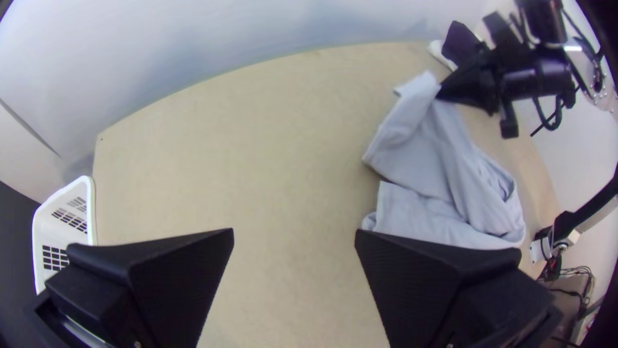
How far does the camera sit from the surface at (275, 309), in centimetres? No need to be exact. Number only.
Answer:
28
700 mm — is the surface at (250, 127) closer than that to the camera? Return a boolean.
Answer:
True
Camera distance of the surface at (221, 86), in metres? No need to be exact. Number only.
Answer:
0.44
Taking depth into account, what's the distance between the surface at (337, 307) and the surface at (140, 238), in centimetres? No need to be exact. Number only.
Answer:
34
